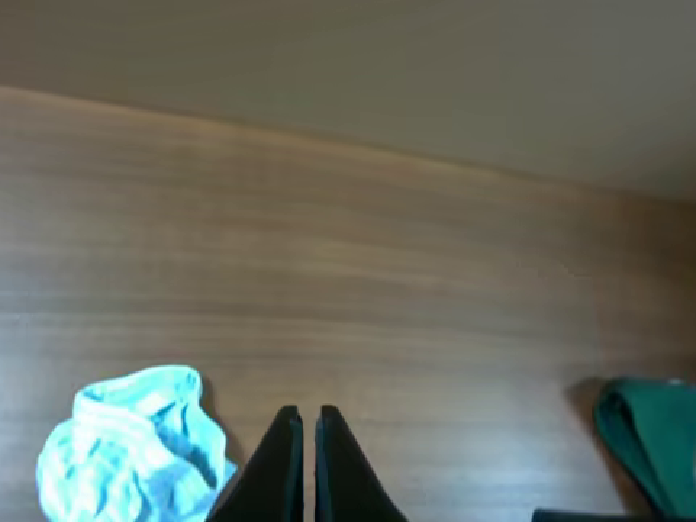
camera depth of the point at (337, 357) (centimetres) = 46
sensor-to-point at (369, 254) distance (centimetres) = 52
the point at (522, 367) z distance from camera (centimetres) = 53
